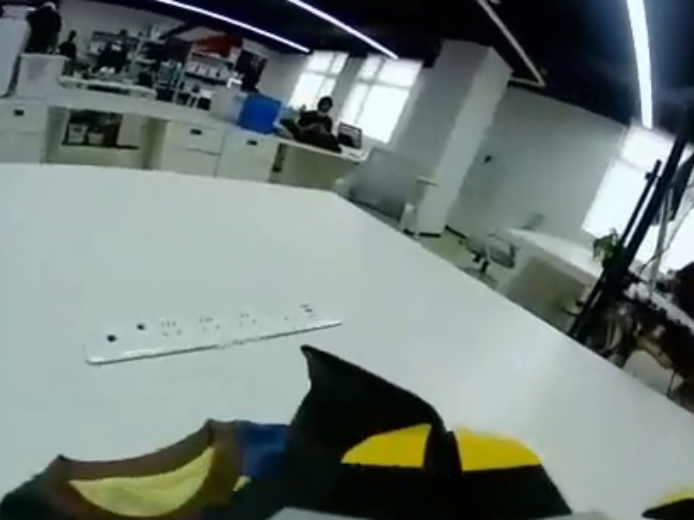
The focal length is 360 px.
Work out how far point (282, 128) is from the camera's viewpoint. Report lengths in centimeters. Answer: About 242.0cm.
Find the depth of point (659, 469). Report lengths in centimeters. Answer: About 25.2cm.
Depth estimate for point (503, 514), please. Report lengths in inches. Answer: About 2.3in.
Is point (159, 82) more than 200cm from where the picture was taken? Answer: Yes.
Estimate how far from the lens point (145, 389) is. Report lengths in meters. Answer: About 0.232m.
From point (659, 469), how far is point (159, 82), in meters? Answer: About 6.408m.
